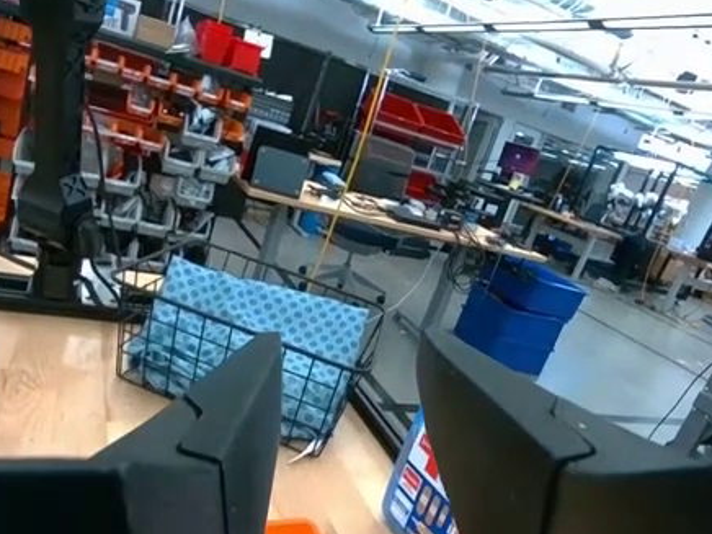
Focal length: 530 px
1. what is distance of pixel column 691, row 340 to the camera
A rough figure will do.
531 centimetres, roughly.
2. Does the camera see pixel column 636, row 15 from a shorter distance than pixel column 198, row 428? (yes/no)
No.
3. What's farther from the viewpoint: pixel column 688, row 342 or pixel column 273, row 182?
Pixel column 688, row 342 is deeper.
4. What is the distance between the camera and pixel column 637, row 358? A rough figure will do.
461 centimetres or so.
